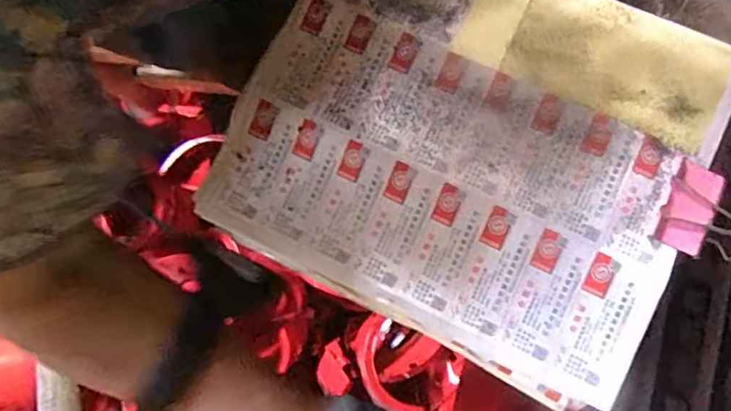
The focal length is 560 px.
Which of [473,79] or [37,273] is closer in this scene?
[473,79]

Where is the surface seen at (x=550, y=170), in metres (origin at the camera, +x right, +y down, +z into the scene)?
(0.109, -0.021, 0.316)

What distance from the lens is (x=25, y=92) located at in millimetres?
257

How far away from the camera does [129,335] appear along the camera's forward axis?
0.401 meters

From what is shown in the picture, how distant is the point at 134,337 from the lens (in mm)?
402

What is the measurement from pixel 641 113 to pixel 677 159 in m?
0.034

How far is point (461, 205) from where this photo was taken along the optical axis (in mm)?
329

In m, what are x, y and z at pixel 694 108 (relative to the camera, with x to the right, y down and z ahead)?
(0.196, -0.057, 0.299)

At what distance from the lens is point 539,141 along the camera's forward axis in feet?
1.048

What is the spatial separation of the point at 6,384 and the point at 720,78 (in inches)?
30.19

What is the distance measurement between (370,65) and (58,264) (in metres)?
0.220

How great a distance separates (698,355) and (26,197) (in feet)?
1.689

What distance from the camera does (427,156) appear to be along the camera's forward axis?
1.101 feet

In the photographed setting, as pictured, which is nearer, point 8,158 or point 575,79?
point 8,158

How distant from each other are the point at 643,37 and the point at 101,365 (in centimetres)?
38.7

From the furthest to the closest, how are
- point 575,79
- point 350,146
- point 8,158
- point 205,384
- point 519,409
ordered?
1. point 519,409
2. point 205,384
3. point 350,146
4. point 575,79
5. point 8,158

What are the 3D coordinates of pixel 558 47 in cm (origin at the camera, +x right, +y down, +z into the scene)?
(11.7, -9.6, 31.9)

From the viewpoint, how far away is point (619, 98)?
30.9cm

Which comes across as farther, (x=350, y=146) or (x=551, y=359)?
(x=350, y=146)

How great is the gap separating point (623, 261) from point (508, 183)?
0.079 meters

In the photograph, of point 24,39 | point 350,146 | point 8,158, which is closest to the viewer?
point 24,39

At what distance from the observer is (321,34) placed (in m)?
0.363

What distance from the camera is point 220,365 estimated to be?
410 mm
